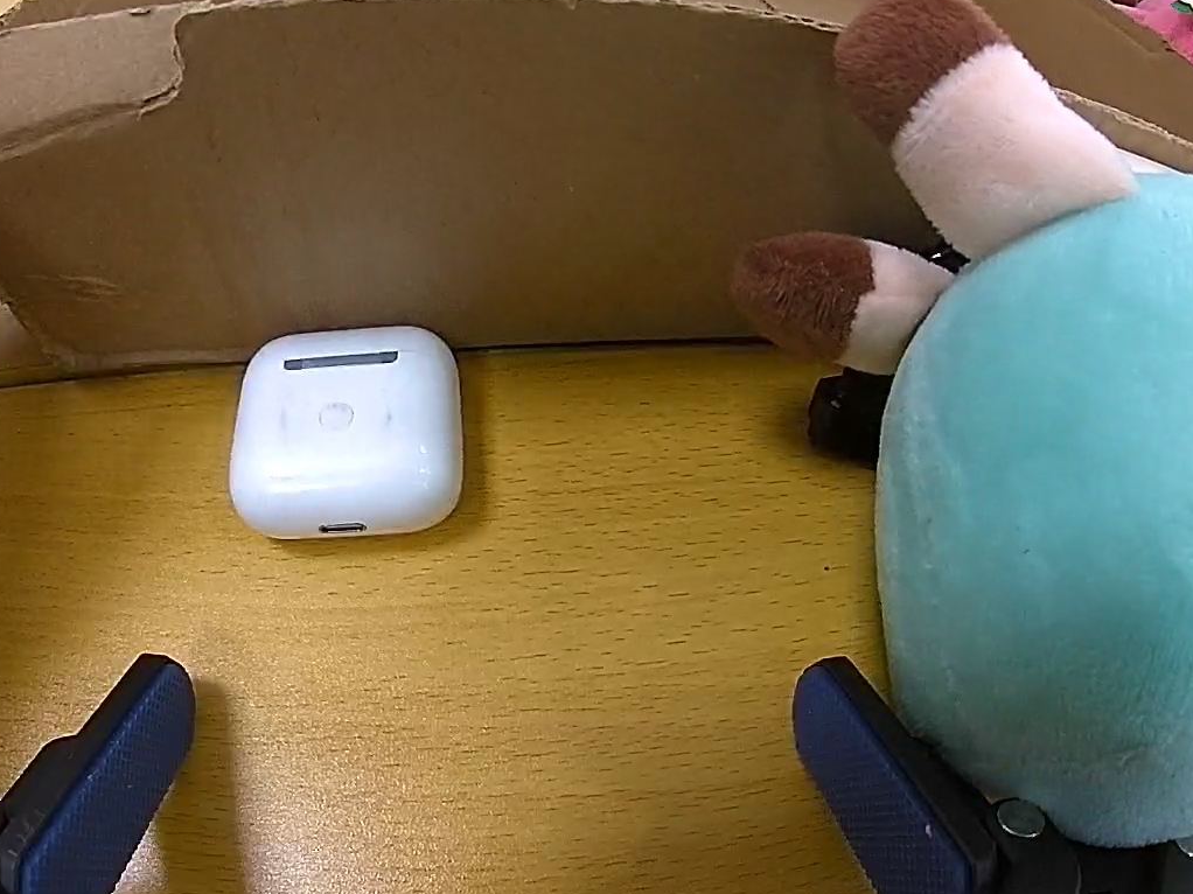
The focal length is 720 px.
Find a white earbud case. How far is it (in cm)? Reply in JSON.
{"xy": [344, 434], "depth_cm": 11.8}
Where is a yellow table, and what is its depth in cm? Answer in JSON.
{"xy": [506, 698], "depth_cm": 11.1}
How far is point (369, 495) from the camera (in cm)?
11.3
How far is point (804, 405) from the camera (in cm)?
14.6
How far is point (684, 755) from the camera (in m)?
0.104
